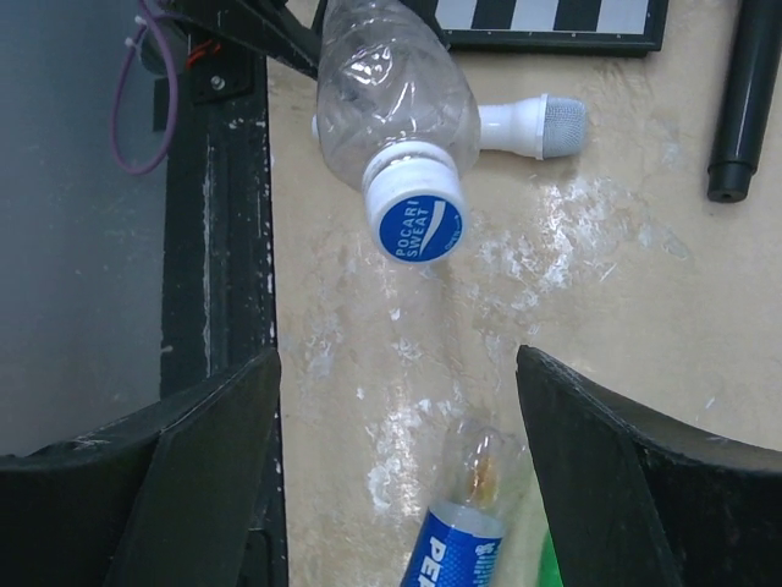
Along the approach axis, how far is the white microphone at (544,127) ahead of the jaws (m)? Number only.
0.247
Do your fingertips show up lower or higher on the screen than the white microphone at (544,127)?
lower
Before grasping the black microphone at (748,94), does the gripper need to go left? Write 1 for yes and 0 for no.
0
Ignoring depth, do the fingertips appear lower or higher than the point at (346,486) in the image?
higher
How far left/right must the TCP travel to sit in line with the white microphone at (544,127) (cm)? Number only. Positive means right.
10.9
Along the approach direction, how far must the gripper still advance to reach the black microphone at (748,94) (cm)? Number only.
25.3
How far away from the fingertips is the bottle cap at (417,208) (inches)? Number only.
1.8
